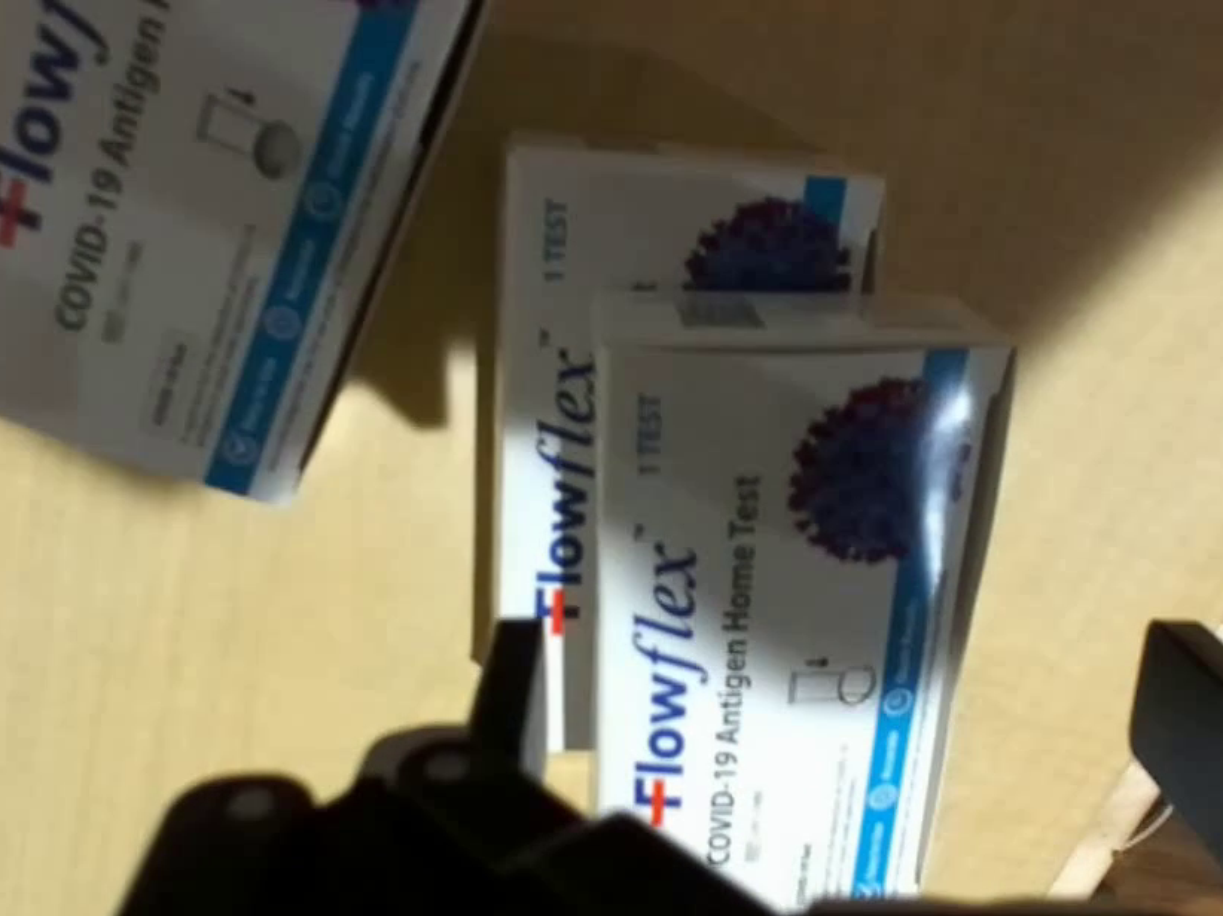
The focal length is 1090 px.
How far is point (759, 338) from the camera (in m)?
0.16
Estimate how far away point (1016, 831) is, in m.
0.30
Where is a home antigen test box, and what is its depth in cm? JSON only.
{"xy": [799, 418], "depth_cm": 16.6}
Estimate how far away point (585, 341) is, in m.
0.19
